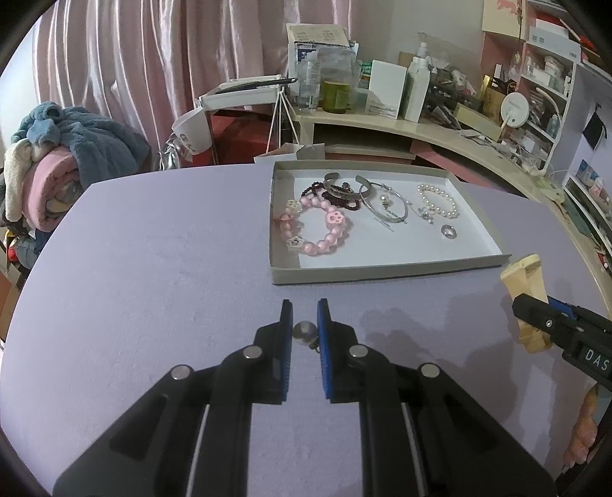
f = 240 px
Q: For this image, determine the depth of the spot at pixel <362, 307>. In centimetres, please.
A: 20.1 cm
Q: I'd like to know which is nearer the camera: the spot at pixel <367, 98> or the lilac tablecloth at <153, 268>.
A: the lilac tablecloth at <153, 268>
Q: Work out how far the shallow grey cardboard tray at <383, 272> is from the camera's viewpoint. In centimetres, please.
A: 20.9 cm
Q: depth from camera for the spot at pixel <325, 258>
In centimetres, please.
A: 23.6 cm
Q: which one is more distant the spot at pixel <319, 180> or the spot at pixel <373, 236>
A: the spot at pixel <319, 180>
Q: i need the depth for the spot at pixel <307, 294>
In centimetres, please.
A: 20.9 cm
